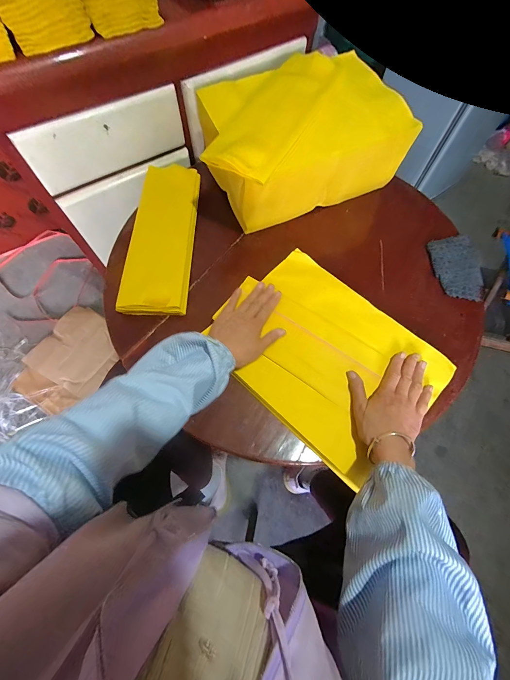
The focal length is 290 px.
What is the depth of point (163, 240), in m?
0.55
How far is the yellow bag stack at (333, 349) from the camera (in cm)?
49.4
